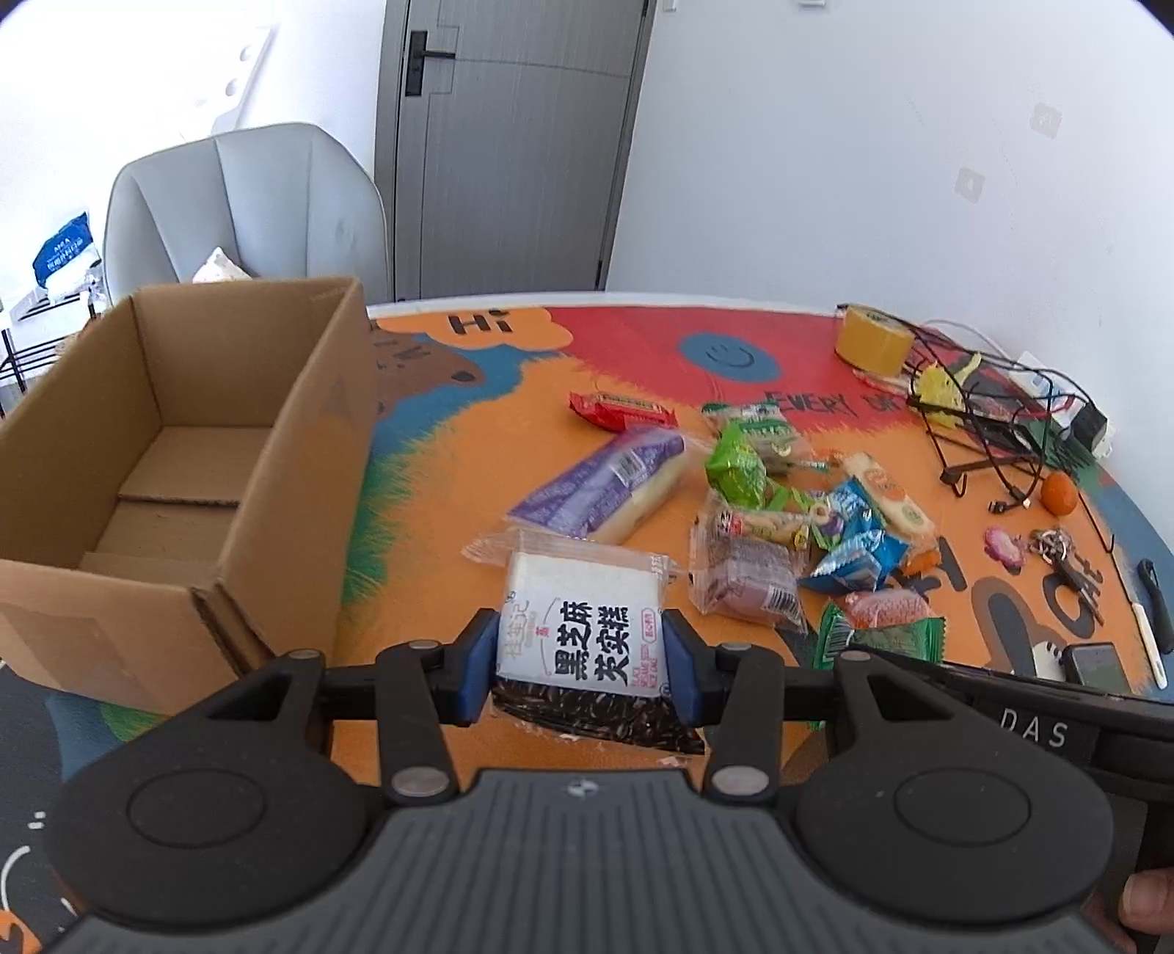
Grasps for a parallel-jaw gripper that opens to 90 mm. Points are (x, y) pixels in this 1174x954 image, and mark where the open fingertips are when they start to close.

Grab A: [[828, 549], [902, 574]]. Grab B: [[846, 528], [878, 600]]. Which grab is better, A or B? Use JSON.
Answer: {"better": "B", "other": "slips"}

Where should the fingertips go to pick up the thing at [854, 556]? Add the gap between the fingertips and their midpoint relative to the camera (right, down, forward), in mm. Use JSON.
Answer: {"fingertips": [[851, 529], [882, 597]], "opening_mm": 45, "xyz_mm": [145, 35, 249]}

